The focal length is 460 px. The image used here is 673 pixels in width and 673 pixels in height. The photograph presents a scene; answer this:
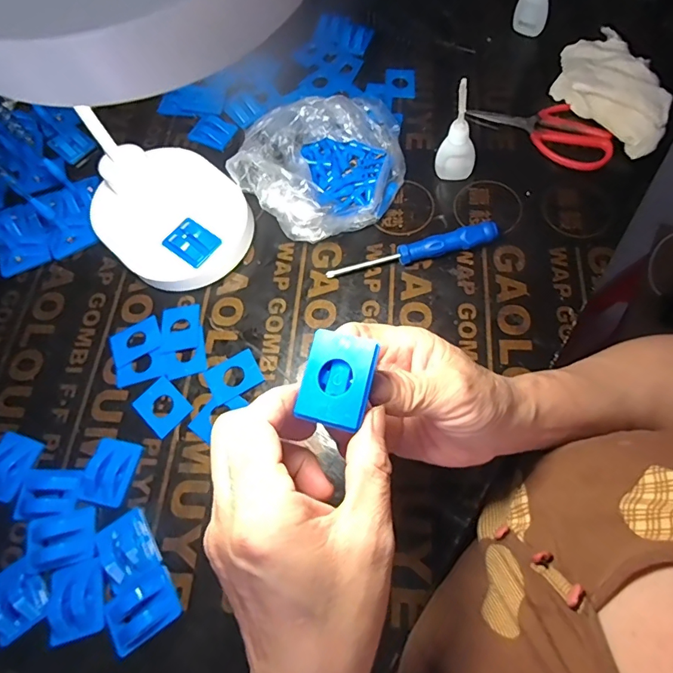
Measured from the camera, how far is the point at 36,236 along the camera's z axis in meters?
0.457

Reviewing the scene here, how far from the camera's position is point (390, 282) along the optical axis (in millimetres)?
400

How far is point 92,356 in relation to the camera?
41.7cm

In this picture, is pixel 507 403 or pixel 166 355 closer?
pixel 507 403

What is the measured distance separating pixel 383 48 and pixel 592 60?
0.226 metres

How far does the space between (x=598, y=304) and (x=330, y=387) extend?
1106 millimetres

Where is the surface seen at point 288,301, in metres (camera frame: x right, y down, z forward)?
(-0.040, -0.033, 0.407)

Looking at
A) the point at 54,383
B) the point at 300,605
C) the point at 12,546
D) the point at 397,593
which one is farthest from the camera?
the point at 54,383

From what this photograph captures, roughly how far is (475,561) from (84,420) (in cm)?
31.4

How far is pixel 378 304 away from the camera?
39.5 cm

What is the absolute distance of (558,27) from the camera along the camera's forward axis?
18.12 inches

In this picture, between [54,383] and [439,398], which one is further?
[54,383]

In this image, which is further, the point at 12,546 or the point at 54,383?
the point at 54,383

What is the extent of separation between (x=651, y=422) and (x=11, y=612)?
449mm

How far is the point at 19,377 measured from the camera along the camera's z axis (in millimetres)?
418

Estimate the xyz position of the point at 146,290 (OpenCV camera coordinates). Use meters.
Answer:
(-0.169, -0.044, 0.430)

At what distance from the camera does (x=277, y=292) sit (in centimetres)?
41.1

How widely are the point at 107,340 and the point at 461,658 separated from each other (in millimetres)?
352

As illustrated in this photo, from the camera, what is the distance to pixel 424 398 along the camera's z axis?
24.4 centimetres

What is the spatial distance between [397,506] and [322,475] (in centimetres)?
10.8

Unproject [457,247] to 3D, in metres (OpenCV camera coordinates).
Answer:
(0.107, -0.079, 0.387)

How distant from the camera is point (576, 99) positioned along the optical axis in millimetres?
417

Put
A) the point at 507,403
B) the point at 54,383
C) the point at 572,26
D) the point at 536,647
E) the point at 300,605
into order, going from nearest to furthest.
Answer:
the point at 300,605 < the point at 536,647 < the point at 507,403 < the point at 54,383 < the point at 572,26
